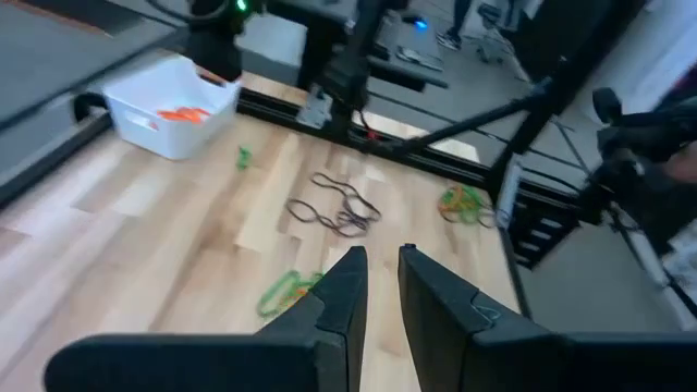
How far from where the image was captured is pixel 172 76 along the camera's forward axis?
0.665 metres

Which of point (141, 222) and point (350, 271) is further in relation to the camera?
point (141, 222)

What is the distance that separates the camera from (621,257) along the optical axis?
91.99 inches

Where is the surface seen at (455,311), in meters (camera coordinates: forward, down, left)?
(0.066, 0.021, -0.019)

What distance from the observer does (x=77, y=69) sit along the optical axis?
212.6cm

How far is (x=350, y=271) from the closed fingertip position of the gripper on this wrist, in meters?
0.026

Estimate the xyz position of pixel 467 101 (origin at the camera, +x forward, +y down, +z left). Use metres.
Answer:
(3.515, -0.979, -1.162)

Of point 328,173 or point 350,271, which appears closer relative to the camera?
point 350,271

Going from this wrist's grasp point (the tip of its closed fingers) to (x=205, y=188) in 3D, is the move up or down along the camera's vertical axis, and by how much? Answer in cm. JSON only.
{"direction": "up", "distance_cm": 3.6}

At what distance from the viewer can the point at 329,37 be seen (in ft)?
3.150

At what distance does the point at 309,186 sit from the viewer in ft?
2.066

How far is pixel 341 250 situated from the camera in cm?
54.3

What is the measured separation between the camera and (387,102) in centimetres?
297.7

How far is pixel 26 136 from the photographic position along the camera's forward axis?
5.358 feet

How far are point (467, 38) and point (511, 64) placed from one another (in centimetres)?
70.8

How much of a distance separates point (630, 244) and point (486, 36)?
3723 mm

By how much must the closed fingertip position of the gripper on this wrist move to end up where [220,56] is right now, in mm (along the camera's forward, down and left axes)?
(314, -193, 168)

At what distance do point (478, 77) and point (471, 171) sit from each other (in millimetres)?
3828

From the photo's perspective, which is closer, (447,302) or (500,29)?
(447,302)

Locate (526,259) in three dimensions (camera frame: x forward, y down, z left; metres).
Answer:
(0.888, 0.152, -0.443)

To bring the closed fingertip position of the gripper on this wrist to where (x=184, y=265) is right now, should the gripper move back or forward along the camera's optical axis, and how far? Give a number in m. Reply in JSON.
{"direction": "forward", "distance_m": 0.342}

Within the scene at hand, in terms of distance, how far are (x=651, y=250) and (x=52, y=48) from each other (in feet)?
13.651

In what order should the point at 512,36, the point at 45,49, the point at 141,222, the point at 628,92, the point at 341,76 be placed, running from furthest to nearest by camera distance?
the point at 512,36, the point at 628,92, the point at 45,49, the point at 341,76, the point at 141,222

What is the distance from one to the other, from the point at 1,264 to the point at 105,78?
223.1 centimetres

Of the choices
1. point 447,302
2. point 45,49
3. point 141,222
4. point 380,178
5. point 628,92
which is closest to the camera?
point 447,302

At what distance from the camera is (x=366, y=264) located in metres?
0.095

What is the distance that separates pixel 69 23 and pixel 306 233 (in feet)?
9.920
